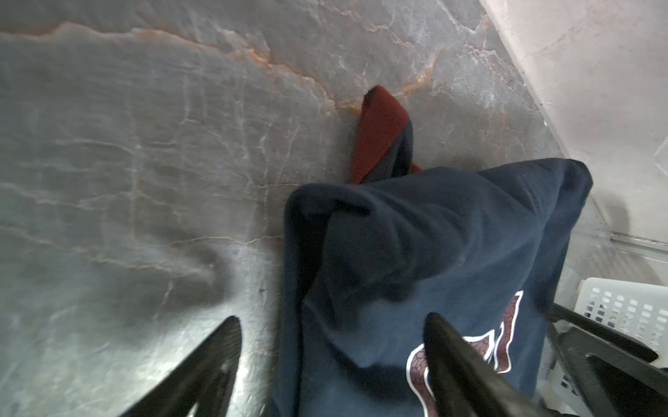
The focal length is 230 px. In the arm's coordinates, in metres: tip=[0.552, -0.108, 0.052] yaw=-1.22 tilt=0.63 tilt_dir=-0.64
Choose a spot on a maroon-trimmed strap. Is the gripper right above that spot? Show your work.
Maroon-trimmed strap: at (379, 133)
Spot straight below the gripper: (306, 308)
Gap right in the picture ≈ 0.042 m
Gap up in the picture ≈ 0.079 m
Picture right, in the arm's axes = (cos(yaw), sin(yaw)) = (cos(-1.22), sin(-1.22)) = (0.344, -0.939)
Picture up, in the arm's axes = (-sin(yaw), cos(yaw)) = (0.939, 0.344)
Move = gap right × picture right + gap up × picture up = 0.042 × (0.344, -0.939) + 0.079 × (0.939, 0.344) = (0.089, -0.012) m
Goal = tip + move = (0.552, -0.108) + (0.089, -0.012) = (0.641, -0.120) m
Length of the move = √(0.089² + (-0.012)²) = 0.090 m
Lined up (within 0.02 m)? 0.090 ≥ 0.02, so no
